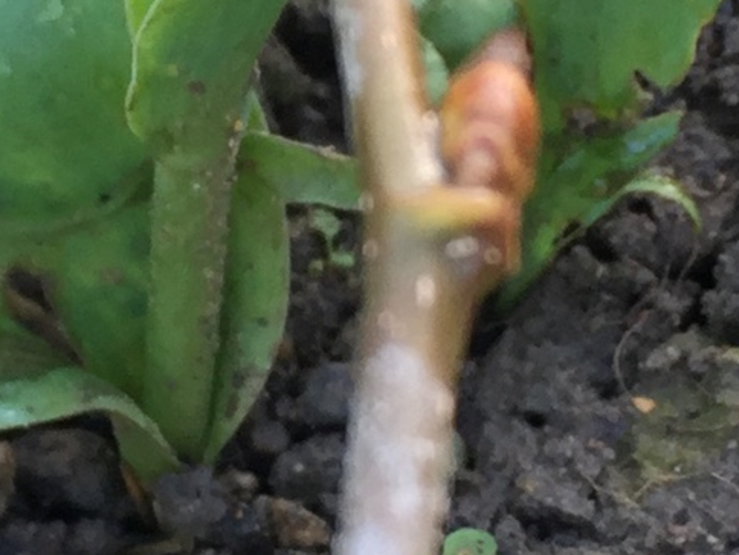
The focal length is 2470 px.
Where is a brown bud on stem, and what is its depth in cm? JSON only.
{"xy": [492, 138], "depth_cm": 20.2}
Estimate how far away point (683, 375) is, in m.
0.397
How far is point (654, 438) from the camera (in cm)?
39.0
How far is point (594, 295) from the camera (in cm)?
40.9
